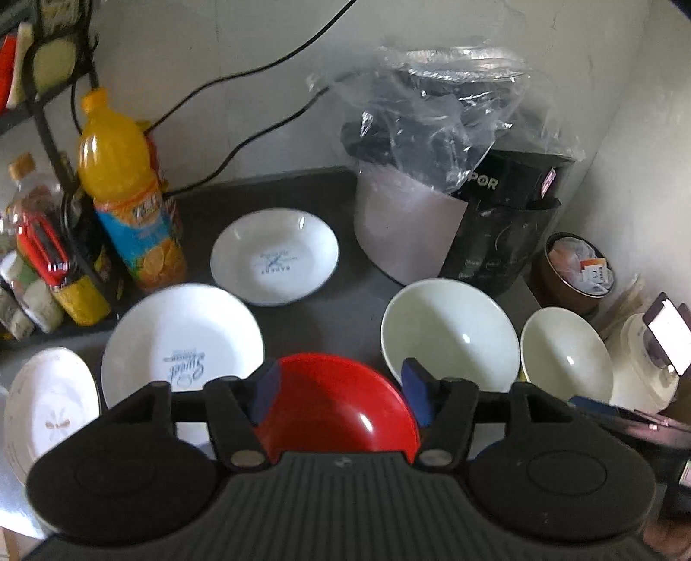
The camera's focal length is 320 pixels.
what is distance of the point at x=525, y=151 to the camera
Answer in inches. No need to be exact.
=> 10 inches or so.
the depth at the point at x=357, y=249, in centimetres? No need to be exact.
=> Looks like 50 centimetres.
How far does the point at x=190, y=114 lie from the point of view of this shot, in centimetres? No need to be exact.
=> Estimated at 39 centimetres.
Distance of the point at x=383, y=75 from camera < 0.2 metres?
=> No.
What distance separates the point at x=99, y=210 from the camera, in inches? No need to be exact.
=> About 11 inches from the camera.
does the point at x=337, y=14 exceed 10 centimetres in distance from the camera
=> Yes.
